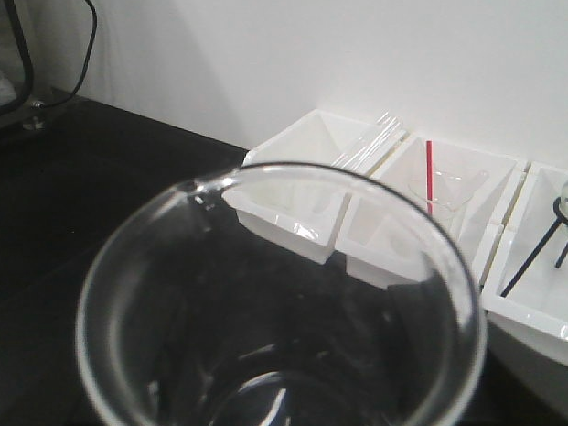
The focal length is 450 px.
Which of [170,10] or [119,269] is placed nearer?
[119,269]

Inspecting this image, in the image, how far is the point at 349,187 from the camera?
0.377 feet

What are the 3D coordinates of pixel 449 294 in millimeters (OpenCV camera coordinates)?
(35, 17, 98)

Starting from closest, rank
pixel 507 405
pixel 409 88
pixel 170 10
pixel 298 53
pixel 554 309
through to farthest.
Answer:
1. pixel 507 405
2. pixel 554 309
3. pixel 409 88
4. pixel 298 53
5. pixel 170 10

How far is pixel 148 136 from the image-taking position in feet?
2.940

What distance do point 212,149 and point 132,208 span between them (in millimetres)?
220

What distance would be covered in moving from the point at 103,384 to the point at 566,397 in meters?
0.077

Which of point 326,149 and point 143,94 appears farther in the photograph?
point 143,94

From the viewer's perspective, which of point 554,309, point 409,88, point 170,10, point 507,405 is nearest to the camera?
point 507,405

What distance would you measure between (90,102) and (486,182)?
0.854m

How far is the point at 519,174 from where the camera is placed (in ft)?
1.893

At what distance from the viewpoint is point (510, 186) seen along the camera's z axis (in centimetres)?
55.8

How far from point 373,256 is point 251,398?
0.366 metres

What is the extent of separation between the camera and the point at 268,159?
0.633 meters

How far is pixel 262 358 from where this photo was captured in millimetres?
123

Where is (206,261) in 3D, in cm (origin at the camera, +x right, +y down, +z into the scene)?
(-2.0, 1.3, 11.8)

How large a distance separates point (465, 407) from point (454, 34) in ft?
1.926

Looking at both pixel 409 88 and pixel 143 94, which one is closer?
pixel 409 88

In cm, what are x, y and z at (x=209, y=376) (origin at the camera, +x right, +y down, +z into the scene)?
(-1.9, 4.1, 11.7)

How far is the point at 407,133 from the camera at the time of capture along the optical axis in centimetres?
66.9

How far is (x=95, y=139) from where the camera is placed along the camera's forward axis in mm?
883

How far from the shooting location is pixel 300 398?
11.7cm

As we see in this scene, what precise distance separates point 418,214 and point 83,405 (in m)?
0.080
